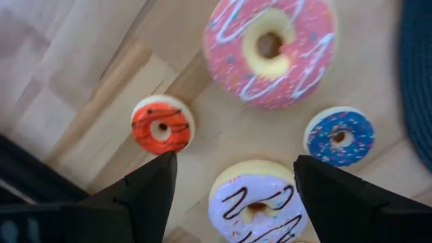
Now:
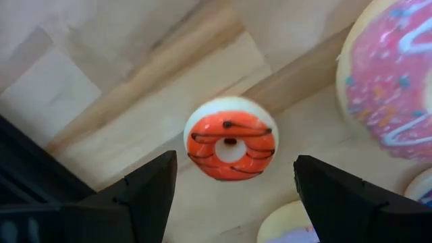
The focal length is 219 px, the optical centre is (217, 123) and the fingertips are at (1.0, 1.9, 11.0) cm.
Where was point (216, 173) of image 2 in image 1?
[154, 148]
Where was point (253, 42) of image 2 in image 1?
[159, 58]
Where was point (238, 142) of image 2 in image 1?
[167, 126]
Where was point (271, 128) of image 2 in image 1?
[180, 109]
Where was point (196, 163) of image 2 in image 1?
[140, 144]
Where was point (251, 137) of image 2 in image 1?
[167, 117]
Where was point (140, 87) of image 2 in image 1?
[100, 102]
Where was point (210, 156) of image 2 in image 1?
[147, 137]
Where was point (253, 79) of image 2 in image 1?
[168, 82]
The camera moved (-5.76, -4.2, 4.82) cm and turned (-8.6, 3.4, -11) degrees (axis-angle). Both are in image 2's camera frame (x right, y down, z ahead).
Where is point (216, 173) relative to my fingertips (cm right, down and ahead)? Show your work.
Match in image 1: (154, 148)
Lens distortion: small
With the camera's turn undone = (154, 148) rotated by (8.6, -3.4, 11) degrees = (139, 101)
Disparity in x = 139 − 216 = -77 px
Pixels from centre = 139 − 217 = -78 px
Depth = (focal length × move right − pixels from centre × move ahead) ÷ disparity = (219 × (-5.76) − (-78) × 4.82) ÷ (-77) = (-1261.44 − (-375.96)) ÷ (-77) = -885.48 ÷ (-77) = 11.5 cm
Right of the camera = (x − centre x) × depth ÷ focal length = (216 − 217) × 11.5 ÷ 219 = -0.1 cm
Down from the camera = (y − centre y) × depth ÷ focal length = (173 − 123) × 11.5 ÷ 219 = 2.6 cm
Offset = (right, down, depth) − fingertips = (-0.1, 2.6, 11.5) − (1.0, 1.9, 11.0) = (-1.1, 0.7, 0.5) cm
Would the fingertips close on that exact spot? yes
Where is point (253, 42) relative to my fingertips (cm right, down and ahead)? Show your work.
Match in image 1: (159, 58)
Lens distortion: small
With the camera's turn undone = (159, 58) rotated by (8.6, -3.4, 11) degrees = (159, 7)
Disparity in x = 159 − 253 = -94 px
Pixels from centre = 159 − 217 = -58 px
Depth = (focal length × move right − pixels from centre × move ahead) ÷ disparity = (219 × (-5.76) − (-58) × 4.82) ÷ (-94) = (-1261.44 − (-279.56)) ÷ (-94) = -981.88 ÷ (-94) = 10.4 cm
Right of the camera = (x − centre x) × depth ÷ focal length = (253 − 217) × 10.4 ÷ 219 = 1.7 cm
Down from the camera = (y − centre y) × depth ÷ focal length = (42 − 123) × 10.4 ÷ 219 = -3.8 cm
Offset = (right, down, depth) − fingertips = (1.7, -3.8, 10.4) − (1.0, 1.9, 11.0) = (0.7, -5.7, -0.6) cm
Would the fingertips close on that exact spot? no
